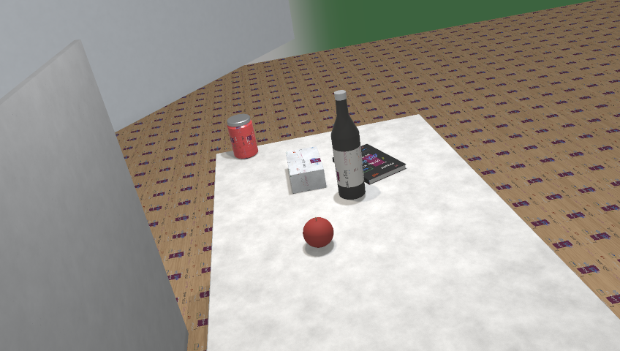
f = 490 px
What's the camera's distance to the book located at 378,164? [m]
Answer:
1.48 metres
What's the 3D distance the book located at 378,164 to the box located at 305,170? [m]
Answer:
0.23 metres
Along the camera's viewing axis, how much farther is the surface at 326,145 than the bottle located at 346,151? [m]
Answer:
0.40 metres
Could you estimate how far the box located at 305,170 is from the camera? [m]
Answer:
1.42 metres
